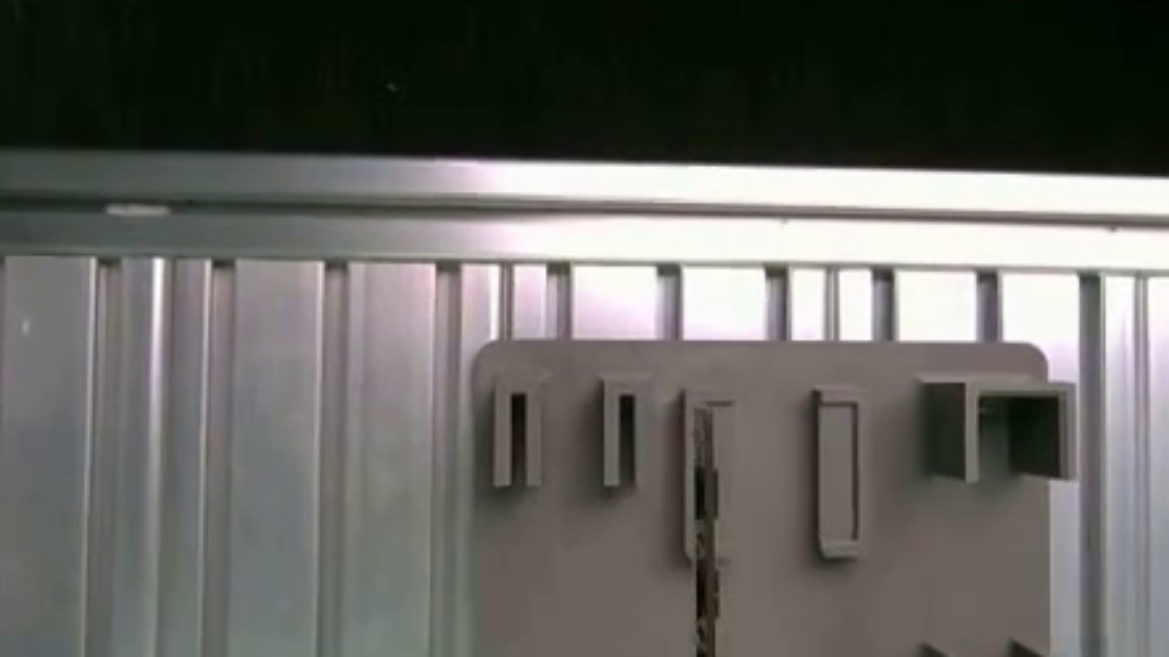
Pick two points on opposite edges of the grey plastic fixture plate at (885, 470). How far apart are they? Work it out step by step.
Real span ≈ 20.6 cm
Opposite edges: (476, 614), (1048, 614)
Span in the image = 1048 - 476 = 572 px
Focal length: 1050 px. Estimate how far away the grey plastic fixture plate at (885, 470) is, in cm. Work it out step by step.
Depth = focal length · real span / span in the image = 1050 · 20.6 / 572 = 37.8 cm
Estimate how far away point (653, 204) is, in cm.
38.1
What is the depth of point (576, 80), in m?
1.181
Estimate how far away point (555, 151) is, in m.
1.178
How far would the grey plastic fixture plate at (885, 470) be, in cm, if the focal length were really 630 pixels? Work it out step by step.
Depth = focal length · real span / span in the image = 630 · 20.6 / 572 = 22.7 cm
